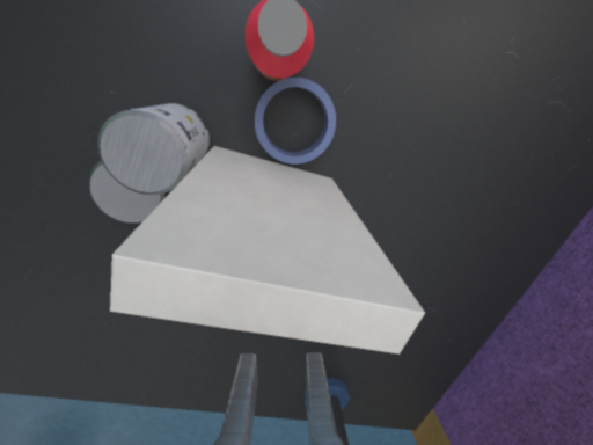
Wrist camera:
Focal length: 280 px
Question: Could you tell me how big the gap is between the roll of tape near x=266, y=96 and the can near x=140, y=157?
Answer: 2.3 inches

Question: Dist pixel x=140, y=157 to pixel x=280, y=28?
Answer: 6.2 inches

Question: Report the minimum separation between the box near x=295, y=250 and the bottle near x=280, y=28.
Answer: 3.6 inches

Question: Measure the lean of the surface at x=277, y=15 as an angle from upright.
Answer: 90°

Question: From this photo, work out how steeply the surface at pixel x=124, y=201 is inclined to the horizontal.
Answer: 0°

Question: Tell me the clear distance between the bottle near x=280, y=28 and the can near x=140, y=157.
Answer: 3.4 inches

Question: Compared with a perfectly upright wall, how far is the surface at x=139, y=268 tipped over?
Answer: 89°

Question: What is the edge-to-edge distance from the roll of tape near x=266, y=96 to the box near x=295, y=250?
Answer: 0.3 inches

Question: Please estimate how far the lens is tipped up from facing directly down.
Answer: 26°

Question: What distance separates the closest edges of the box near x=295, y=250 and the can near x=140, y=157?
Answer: 0.2 inches

